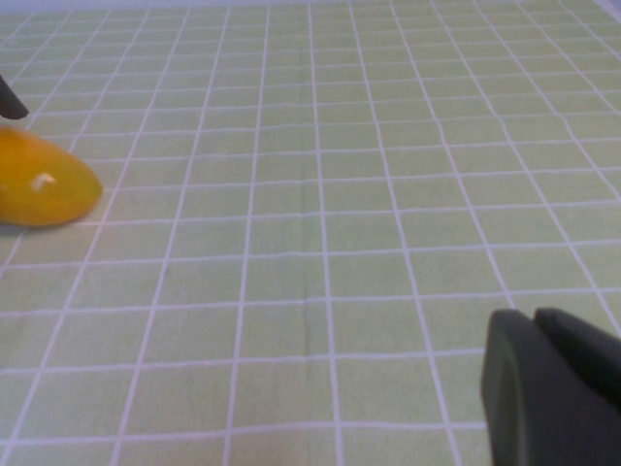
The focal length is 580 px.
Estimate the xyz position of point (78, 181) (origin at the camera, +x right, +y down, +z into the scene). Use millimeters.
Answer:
(-148, -39, 387)

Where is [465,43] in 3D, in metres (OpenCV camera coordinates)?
(0.185, -0.224, 0.668)

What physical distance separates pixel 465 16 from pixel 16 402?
0.67 m

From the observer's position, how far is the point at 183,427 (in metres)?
0.28

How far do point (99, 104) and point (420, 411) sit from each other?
1.374 ft

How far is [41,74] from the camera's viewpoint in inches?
23.86

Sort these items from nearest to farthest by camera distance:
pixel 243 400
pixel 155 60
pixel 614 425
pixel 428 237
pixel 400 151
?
pixel 614 425 < pixel 243 400 < pixel 428 237 < pixel 400 151 < pixel 155 60

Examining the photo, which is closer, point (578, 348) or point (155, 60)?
point (578, 348)

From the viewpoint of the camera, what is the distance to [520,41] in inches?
26.36

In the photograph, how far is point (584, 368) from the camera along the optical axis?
0.09 metres

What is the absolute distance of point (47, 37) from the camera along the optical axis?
2.265 feet

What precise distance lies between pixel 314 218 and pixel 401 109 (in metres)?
0.19

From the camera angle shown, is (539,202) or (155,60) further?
(155,60)

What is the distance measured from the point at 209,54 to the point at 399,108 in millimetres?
232

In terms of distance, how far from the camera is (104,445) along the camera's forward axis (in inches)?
10.92

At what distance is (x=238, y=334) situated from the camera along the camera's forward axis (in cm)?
32.8

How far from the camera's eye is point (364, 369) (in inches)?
12.18

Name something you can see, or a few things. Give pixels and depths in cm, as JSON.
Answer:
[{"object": "mango", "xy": [44, 180], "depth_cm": 36.4}]
